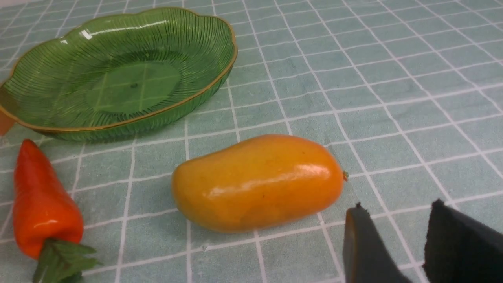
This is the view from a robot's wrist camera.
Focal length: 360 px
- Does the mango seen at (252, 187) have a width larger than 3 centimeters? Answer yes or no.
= Yes.
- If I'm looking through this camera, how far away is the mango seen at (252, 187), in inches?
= 8.9
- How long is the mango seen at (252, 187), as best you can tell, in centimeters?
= 11.2
